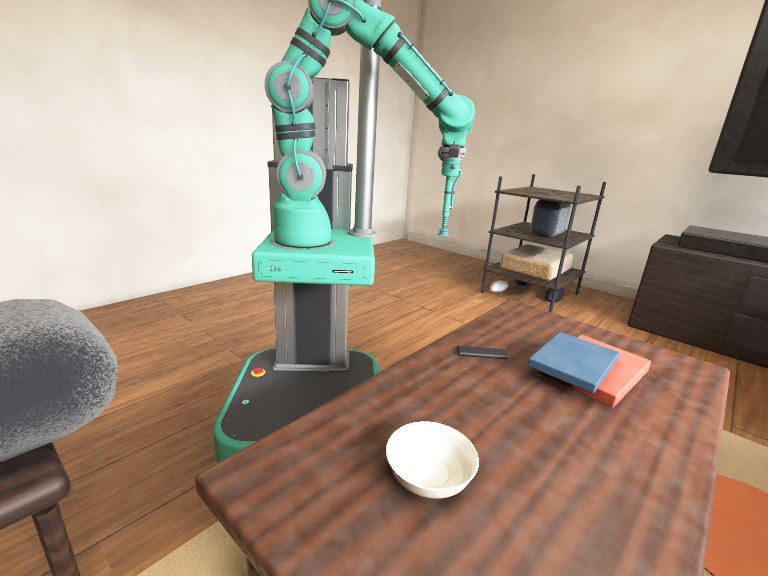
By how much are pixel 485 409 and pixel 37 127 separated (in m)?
2.477

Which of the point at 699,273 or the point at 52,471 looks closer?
the point at 52,471

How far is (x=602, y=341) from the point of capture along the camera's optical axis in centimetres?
124.7

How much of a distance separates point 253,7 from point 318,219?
2.373m

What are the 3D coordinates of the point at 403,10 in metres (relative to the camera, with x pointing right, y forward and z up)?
(0.173, 3.547, 2.460)

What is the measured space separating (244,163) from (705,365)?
2.786m

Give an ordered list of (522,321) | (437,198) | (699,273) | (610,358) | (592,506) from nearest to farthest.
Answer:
(592,506) → (610,358) → (522,321) → (699,273) → (437,198)

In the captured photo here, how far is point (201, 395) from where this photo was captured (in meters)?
1.679

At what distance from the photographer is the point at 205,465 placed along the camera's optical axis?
4.384ft

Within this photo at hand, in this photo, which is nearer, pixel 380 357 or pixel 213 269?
pixel 380 357

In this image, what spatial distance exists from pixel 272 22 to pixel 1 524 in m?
3.017

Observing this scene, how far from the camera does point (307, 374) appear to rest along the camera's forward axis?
1.411 metres

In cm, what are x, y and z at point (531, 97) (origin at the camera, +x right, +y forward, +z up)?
(119.6, 324.3, 154.4)

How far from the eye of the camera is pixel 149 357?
1.924m

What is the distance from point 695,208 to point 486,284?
57.93 inches

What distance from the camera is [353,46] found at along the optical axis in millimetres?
3258

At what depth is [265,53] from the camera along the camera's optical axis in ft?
8.974

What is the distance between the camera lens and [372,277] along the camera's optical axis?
1.018 meters

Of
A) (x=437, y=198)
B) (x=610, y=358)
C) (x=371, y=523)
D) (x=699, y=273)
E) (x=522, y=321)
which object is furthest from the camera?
(x=437, y=198)

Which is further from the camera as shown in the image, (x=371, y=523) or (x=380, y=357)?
(x=380, y=357)

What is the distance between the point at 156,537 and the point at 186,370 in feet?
2.804

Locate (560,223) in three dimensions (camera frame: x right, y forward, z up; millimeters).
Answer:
(1188, 2692, 434)

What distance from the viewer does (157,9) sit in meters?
2.217
